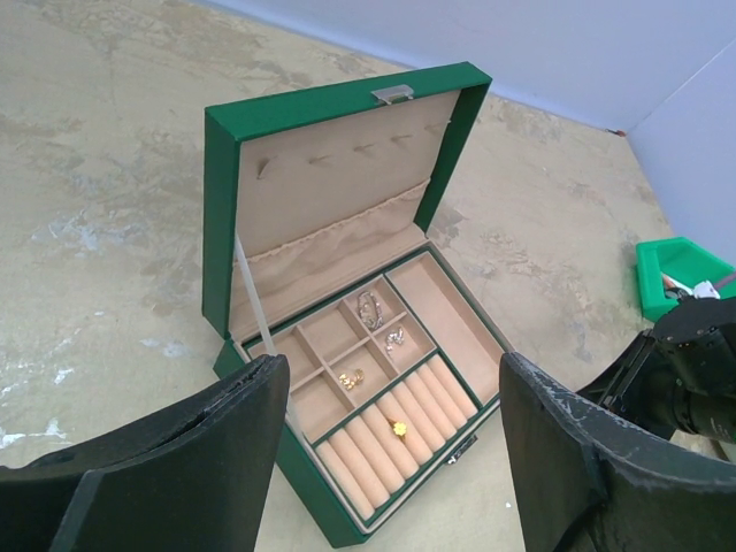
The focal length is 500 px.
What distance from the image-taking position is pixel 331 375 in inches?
15.17

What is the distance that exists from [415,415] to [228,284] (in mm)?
182

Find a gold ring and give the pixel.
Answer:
[398,427]

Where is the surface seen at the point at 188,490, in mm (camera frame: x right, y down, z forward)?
(-30, 35, 84)

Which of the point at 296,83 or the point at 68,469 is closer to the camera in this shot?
the point at 68,469

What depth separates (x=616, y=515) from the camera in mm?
60

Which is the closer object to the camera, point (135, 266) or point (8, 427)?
point (8, 427)

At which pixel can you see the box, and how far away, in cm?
[224,196], 27.6 cm

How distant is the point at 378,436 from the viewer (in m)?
0.378

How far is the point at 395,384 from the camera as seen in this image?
40.5 centimetres

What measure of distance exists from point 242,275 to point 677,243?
0.659 m

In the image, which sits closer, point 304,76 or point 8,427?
point 8,427

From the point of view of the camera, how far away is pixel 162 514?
0.077 metres

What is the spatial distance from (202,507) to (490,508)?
418 mm

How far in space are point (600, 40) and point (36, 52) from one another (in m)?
0.763

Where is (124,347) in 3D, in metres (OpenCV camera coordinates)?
(-0.183, 0.055, 0.393)

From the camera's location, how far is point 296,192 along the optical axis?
0.336 meters

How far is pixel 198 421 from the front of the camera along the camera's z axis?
93 mm

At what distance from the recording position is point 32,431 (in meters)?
0.345
